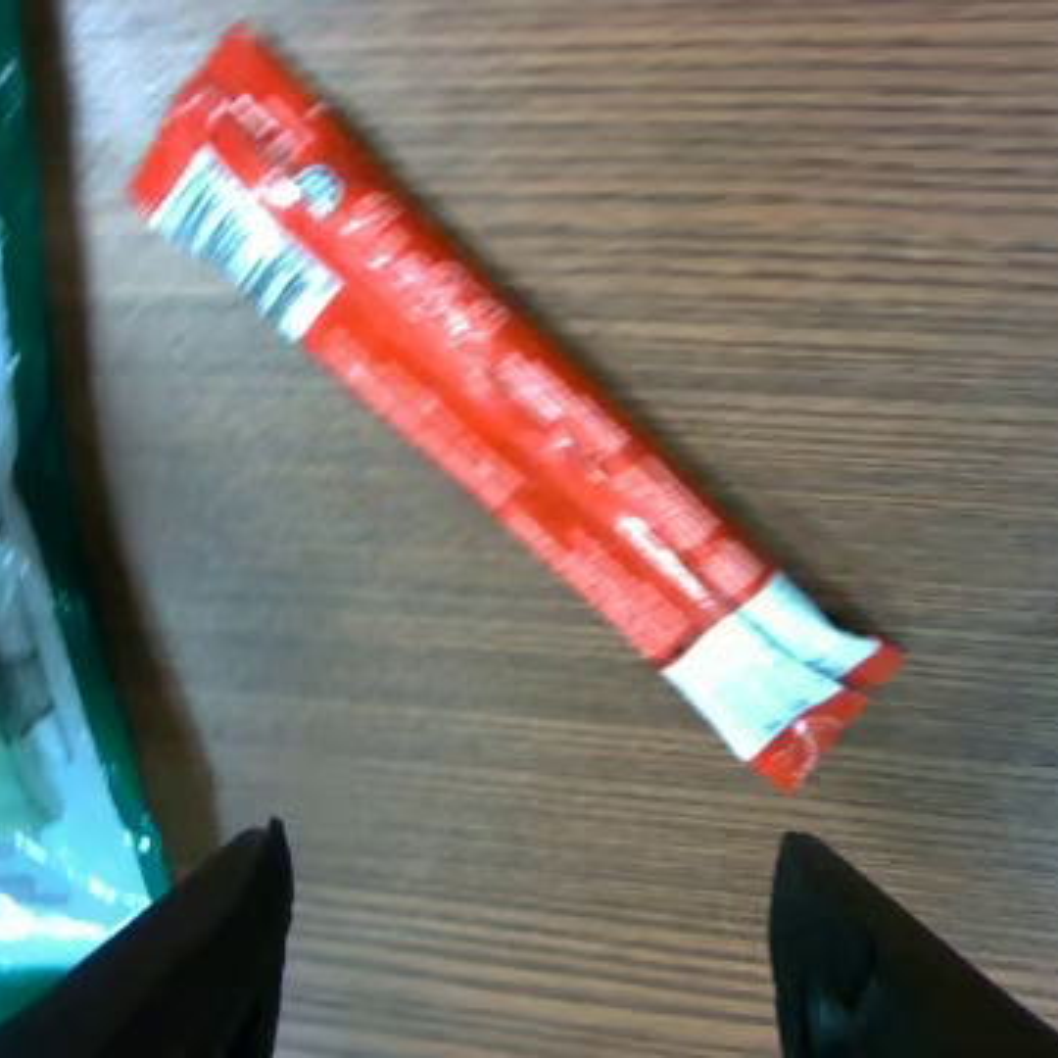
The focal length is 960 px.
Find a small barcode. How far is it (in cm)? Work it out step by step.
Position in the image: (216, 221)
Opposite edges: (177, 185), (322, 308)
Apparent span = √((322 − 177)² + (308 − 185)²) = 190 px
Actual span ≈ 3.2 cm
Distance = focal length × actual span / apparent span = 960 × 3.2 / 190 = 16.2 cm
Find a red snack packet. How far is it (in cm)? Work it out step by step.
Position in the image: (265, 192)
Opposite edges: (176, 104), (836, 736)
Apparent span = √((836 − 176)² + (736 − 104)²) = 914 px
Actual span ≈ 15.3 cm
Distance = focal length × actual span / apparent span = 960 × 15.3 / 914 = 16.1 cm
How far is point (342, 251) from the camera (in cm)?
15.1
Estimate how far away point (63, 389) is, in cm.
17.8
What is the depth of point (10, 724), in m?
0.184
